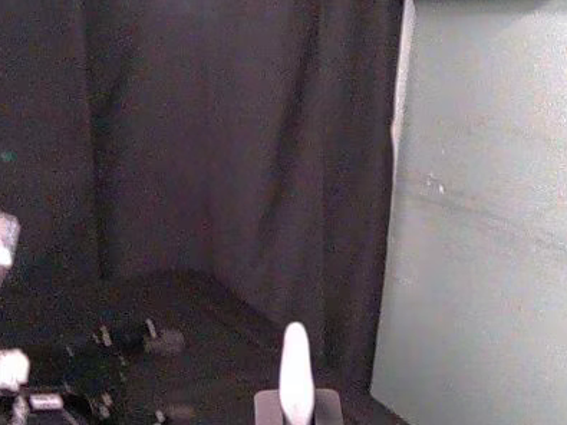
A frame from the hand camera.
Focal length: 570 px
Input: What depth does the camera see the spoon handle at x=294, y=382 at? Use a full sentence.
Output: The depth of the spoon handle at x=294, y=382 is 0.147 m.
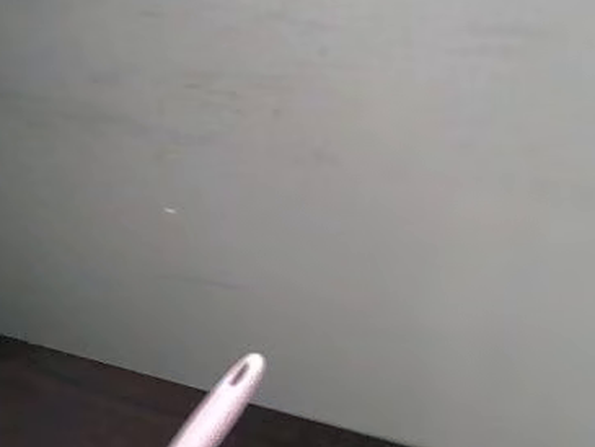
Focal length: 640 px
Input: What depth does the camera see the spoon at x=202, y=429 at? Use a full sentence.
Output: The depth of the spoon at x=202, y=429 is 0.227 m.
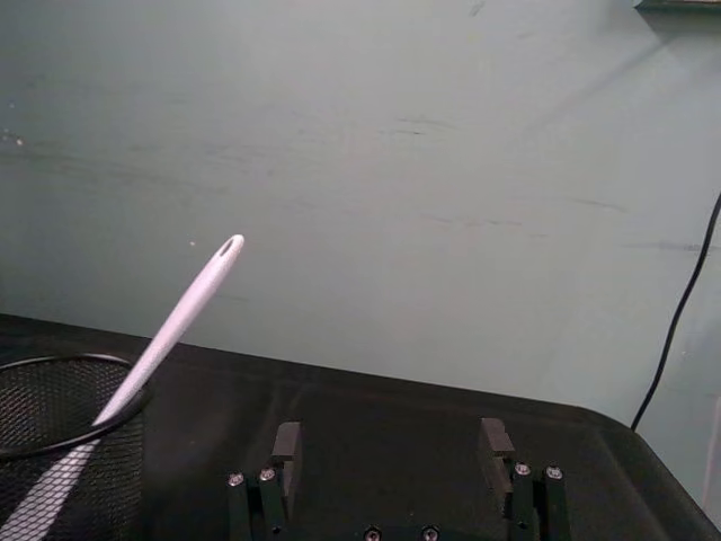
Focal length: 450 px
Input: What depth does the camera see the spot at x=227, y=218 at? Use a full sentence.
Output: The depth of the spot at x=227, y=218 is 0.759 m.
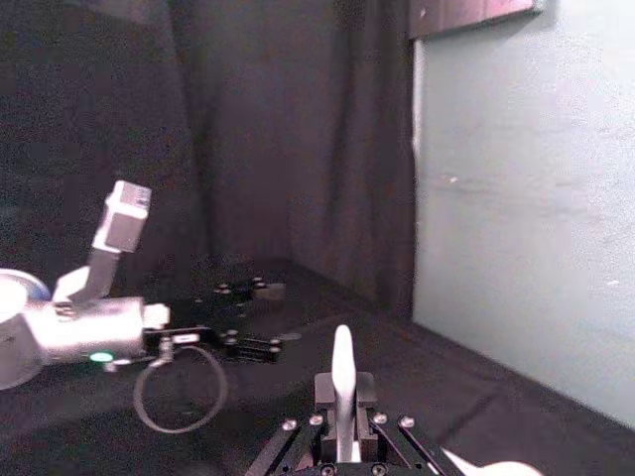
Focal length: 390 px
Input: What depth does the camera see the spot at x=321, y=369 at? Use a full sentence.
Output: The depth of the spot at x=321, y=369 is 0.505 m.
